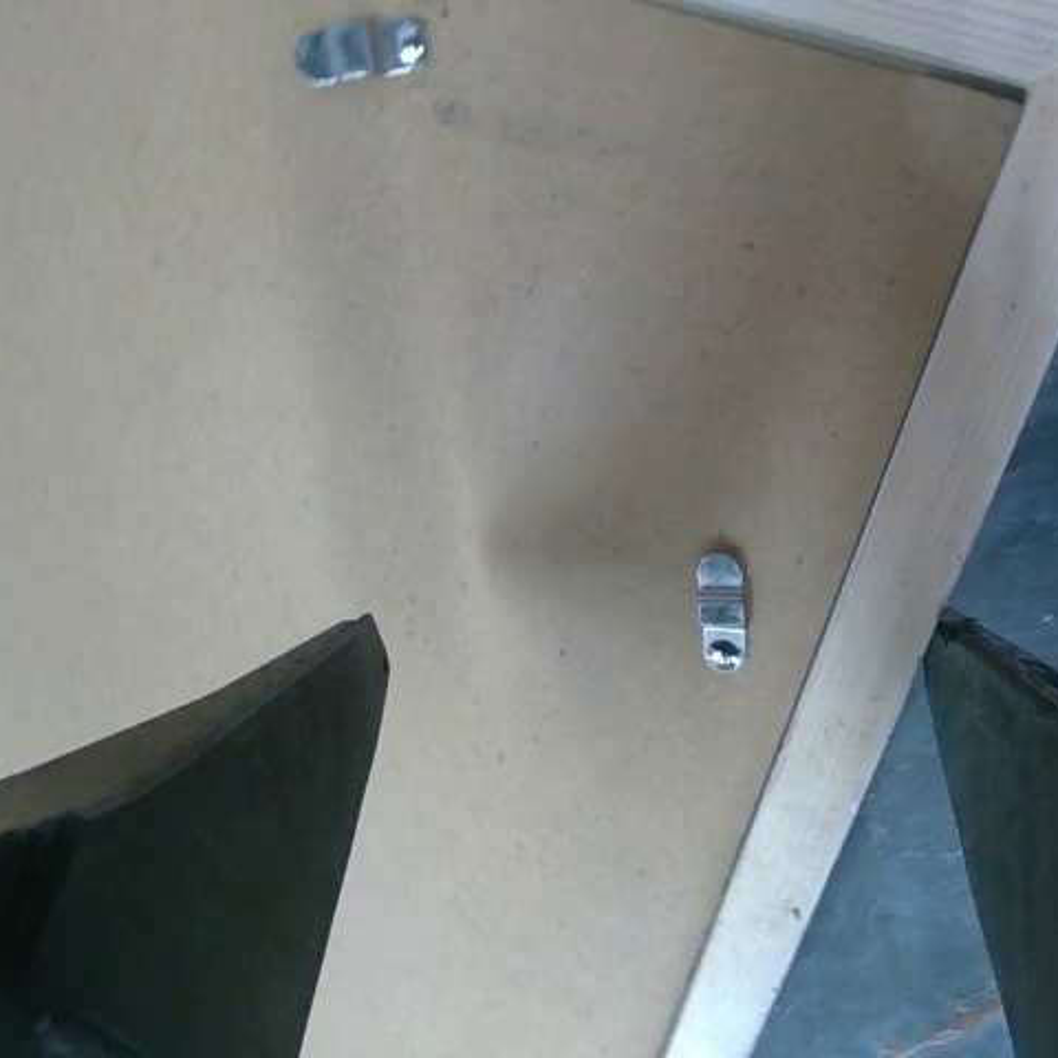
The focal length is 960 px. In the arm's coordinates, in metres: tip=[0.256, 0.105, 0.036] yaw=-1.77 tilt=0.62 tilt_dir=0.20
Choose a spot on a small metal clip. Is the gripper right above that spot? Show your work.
Small metal clip: pixel (721, 574)
Spot straight below the gripper: (689, 581)
Offset right in the picture ≈ 0.007 m
Offset up in the picture ≈ 0.002 m
Picture right, in the arm's axes = (cos(yaw), sin(yaw)) = (cos(-1.77), sin(-1.77)) = (-0.198, -0.980)
Picture up, in the arm's axes = (-sin(yaw), cos(yaw)) = (0.980, -0.198)
Move = offset right · picture right + offset up · picture up = 0.007 · (-0.198, -0.980) + 0.002 · (0.980, -0.198) = (0.001, -0.007) m
Target = tip + move = (0.256, 0.105) + (0.001, -0.007) = (0.257, 0.098) m
Distance to move = √(0.001² + (-0.007)²) = 0.007 m
Lined up (within 0.02 m)? 0.007 < 0.02, so yes
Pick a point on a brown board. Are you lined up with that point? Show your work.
Brown board: pixel (234, 358)
Spot straight below the gripper: (689, 581)
Offset right in the picture ≈ -0.089 m
Offset up in the picture ≈ 0.037 m
Picture right, in the arm's axes = (cos(yaw), sin(yaw)) = (cos(-1.77), sin(-1.77)) = (-0.198, -0.980)
Picture up, in the arm's axes = (-sin(yaw), cos(yaw)) = (0.980, -0.198)
Move = offset right · picture right + offset up · picture up = -0.089 · (-0.198, -0.980) + 0.037 · (0.980, -0.198) = (0.054, 0.080) m
Target = tip + move = (0.256, 0.105) + (0.054, 0.080) = (0.310, 0.185) m
Distance to move = √(0.054² + 0.080²) = 0.097 m
Lined up (within 0.02 m)? 0.097 ≥ 0.02, so no
